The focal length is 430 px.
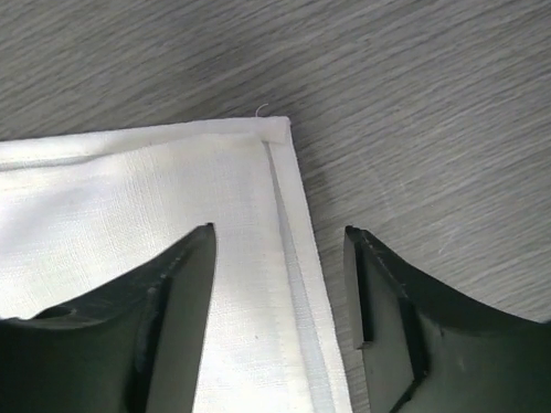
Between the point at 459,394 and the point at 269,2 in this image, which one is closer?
the point at 459,394

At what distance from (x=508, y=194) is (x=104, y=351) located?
0.544 ft

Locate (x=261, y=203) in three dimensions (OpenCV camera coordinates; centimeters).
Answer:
(-0.6, -0.1, 17.7)

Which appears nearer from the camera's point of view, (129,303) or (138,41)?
(129,303)

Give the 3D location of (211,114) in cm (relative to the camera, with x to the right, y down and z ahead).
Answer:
(-2.5, -3.7, 17.1)

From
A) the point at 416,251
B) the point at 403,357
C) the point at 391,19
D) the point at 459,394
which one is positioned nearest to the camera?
the point at 459,394

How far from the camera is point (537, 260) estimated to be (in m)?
0.18

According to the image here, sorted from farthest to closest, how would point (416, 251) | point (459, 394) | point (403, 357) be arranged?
point (416, 251) > point (403, 357) > point (459, 394)

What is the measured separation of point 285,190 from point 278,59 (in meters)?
0.05

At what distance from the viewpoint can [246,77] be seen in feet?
0.55

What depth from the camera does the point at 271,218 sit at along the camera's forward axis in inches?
7.05

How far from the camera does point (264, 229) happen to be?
180mm

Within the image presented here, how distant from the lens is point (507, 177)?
172mm

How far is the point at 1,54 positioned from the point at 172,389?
148mm

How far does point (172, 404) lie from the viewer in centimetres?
9.9

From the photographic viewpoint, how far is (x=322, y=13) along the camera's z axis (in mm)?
160

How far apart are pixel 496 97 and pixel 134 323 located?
6.15 inches

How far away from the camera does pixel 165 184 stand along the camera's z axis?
6.85 inches

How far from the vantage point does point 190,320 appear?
0.371ft

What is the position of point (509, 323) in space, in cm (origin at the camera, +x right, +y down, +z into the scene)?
(3.7, 1.8, 6.8)

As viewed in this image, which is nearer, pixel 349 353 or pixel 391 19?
pixel 391 19

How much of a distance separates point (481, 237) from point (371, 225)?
0.05 meters

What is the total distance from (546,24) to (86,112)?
0.18m
